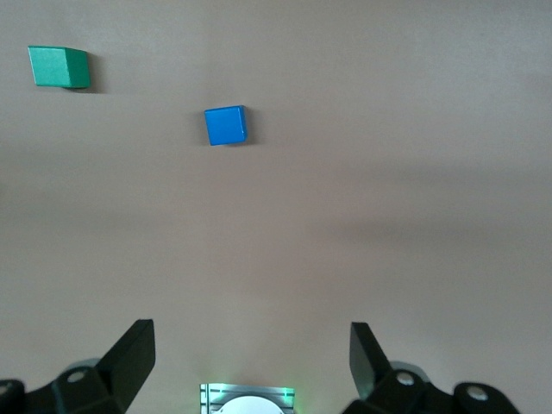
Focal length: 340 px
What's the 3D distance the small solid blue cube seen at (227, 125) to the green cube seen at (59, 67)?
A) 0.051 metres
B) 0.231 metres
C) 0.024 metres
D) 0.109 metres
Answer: B
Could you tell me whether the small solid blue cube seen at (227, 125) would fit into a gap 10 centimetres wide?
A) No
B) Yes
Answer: B
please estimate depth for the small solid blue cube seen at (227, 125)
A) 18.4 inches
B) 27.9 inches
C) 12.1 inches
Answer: A
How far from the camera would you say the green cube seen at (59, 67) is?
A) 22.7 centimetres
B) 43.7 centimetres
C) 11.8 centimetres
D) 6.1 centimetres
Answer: B
